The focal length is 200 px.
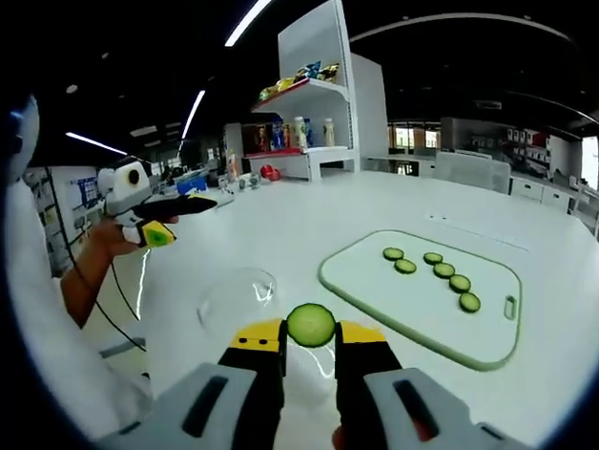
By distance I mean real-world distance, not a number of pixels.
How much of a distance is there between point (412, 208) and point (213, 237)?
20.28 inches

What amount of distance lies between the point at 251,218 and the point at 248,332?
48.3 cm

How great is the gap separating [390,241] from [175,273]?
0.391 meters

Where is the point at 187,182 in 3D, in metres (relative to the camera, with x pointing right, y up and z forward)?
(-0.723, 0.266, 1.129)

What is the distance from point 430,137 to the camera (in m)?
4.621

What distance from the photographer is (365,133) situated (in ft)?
8.440

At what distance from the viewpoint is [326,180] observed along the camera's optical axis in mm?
978

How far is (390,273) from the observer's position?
24.5 centimetres

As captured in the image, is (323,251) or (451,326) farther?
(323,251)

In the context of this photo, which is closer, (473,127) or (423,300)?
(423,300)

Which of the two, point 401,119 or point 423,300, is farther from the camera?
point 401,119

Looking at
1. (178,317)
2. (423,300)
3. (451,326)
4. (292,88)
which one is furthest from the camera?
(292,88)

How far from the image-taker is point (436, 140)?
14.896 feet

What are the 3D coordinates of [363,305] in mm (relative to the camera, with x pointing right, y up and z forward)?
(71, -90, 204)

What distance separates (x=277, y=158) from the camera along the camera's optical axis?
112.0cm

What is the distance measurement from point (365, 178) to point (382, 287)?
0.832m

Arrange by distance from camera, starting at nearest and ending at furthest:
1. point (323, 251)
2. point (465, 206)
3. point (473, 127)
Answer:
1. point (323, 251)
2. point (465, 206)
3. point (473, 127)

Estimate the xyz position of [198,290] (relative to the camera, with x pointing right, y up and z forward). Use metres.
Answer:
(-0.152, -0.098, 0.263)

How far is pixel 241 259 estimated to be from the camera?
0.341m

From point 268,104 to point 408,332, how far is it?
4.612ft

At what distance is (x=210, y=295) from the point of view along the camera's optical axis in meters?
0.253

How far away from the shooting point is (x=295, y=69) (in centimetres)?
122.0

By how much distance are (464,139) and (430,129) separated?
109.1 centimetres
